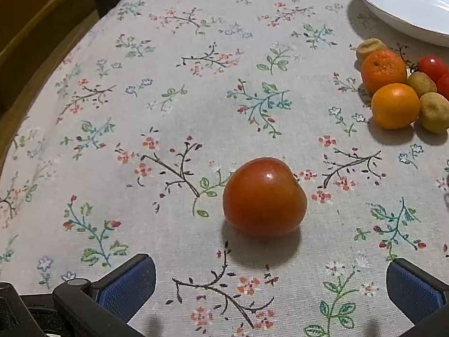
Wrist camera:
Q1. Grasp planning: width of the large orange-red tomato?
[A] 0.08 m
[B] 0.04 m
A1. [B] 0.04 m

